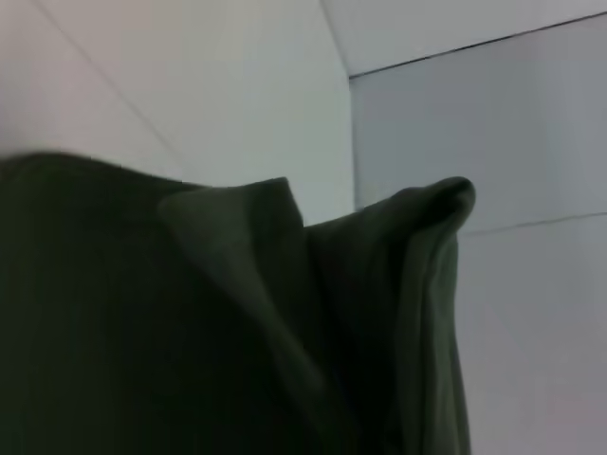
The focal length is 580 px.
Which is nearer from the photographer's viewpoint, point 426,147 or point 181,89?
point 181,89

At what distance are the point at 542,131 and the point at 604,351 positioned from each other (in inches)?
15.16

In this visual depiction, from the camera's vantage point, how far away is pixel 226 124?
544 mm

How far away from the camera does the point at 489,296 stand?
35.74 inches

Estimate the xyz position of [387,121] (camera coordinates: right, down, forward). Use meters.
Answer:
(0.176, -0.214, 1.128)

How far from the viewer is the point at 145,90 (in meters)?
0.417

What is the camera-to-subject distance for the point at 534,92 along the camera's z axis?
1036mm

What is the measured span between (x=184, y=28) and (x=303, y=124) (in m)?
0.327

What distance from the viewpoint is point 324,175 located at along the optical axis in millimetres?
865

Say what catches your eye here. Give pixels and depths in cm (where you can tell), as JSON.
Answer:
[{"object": "pale wall", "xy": [473, 132], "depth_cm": 104.6}, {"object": "shirt", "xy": [228, 332]}]

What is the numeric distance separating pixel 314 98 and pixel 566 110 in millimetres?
447

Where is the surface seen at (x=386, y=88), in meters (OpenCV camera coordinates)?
(0.179, -0.287, 1.163)

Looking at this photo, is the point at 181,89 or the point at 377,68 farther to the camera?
the point at 377,68

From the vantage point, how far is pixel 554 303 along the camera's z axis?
0.868 meters

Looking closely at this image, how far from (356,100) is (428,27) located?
7.54 inches

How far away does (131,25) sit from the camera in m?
0.416

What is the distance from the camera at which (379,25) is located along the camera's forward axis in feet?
3.564

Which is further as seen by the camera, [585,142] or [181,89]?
[585,142]
